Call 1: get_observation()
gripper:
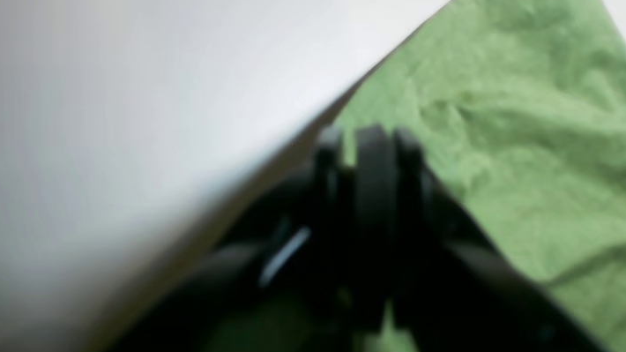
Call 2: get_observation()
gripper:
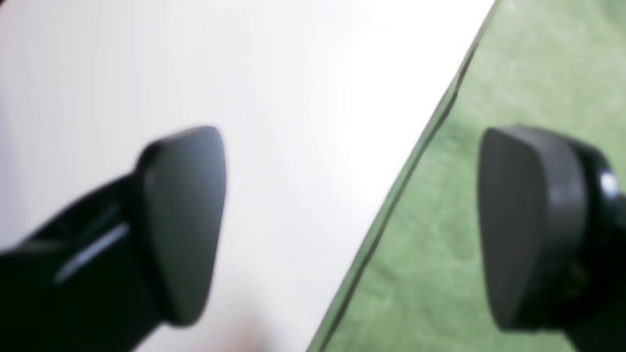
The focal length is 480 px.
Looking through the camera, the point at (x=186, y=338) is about 211 millimetres away.
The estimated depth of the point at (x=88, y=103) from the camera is 237 millimetres.
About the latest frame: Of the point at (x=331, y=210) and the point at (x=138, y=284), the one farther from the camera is the point at (x=331, y=210).
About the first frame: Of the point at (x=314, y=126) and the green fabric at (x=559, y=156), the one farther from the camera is the green fabric at (x=559, y=156).
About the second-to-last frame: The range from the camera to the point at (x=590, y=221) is 266 millimetres.
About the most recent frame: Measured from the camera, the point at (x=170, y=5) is 249 millimetres away.
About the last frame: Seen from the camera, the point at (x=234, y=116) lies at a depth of 235 millimetres.
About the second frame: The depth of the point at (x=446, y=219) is 223 millimetres.
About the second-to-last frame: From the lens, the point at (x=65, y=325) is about 164 millimetres away.
